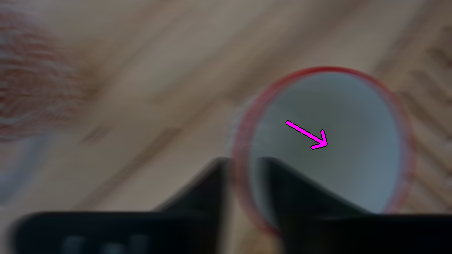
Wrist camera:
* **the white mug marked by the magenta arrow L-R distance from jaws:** 5.2 cm to the right
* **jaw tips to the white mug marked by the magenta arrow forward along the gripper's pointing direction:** 3.7 cm
